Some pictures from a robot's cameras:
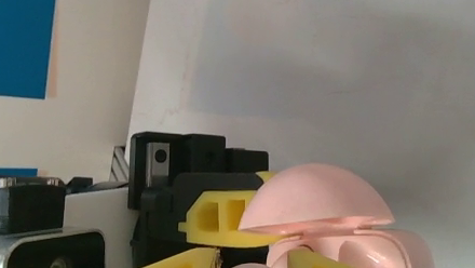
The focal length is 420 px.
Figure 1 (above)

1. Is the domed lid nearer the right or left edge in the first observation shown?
Right
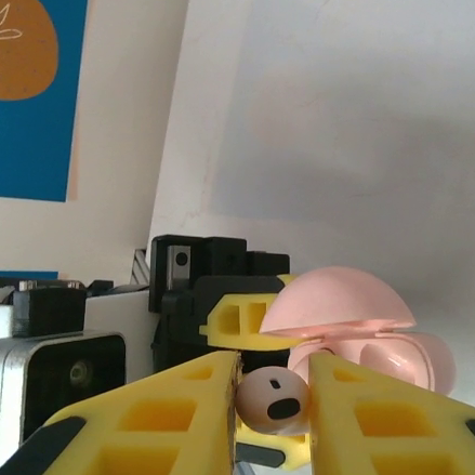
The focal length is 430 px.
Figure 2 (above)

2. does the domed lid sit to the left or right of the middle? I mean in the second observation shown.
Right
